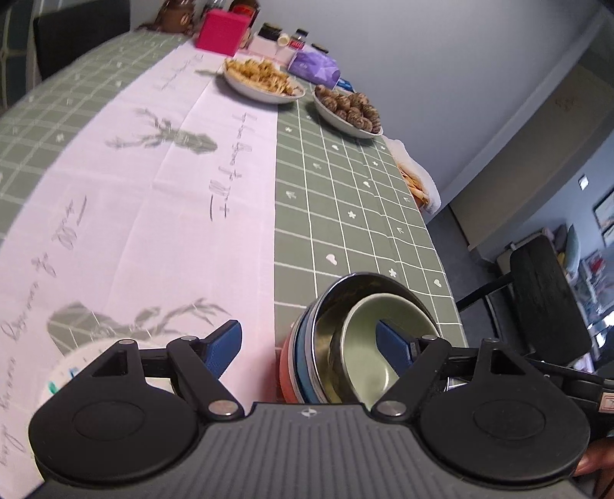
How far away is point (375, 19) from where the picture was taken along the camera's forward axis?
2.388ft

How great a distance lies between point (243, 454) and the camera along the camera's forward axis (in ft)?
0.149

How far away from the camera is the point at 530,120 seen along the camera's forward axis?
1.743 m

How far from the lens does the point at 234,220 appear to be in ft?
1.012

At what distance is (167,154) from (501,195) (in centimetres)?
255.5

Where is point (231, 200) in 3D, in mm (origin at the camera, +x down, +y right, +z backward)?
(-66, -90, -323)

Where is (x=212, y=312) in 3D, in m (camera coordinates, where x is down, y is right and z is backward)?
(0.048, -0.084, -0.237)

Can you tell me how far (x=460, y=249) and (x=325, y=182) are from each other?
2180 millimetres

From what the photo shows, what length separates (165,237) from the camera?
255mm

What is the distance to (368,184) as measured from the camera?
50.0 centimetres

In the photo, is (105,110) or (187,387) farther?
(105,110)

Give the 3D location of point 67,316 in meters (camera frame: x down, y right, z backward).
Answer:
(0.048, -0.195, -0.167)

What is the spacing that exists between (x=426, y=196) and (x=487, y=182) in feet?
5.754

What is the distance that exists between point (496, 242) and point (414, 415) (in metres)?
2.623

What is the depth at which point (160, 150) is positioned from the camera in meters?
0.316

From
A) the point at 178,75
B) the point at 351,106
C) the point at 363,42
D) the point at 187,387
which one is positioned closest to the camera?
the point at 187,387

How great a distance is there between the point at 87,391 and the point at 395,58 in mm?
1192

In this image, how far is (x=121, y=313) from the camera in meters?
0.195

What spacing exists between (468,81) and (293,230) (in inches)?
45.79

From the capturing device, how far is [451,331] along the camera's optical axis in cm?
37.4

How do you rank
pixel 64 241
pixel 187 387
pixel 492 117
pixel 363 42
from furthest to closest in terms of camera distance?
pixel 492 117, pixel 363 42, pixel 64 241, pixel 187 387

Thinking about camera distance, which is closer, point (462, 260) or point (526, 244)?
point (526, 244)
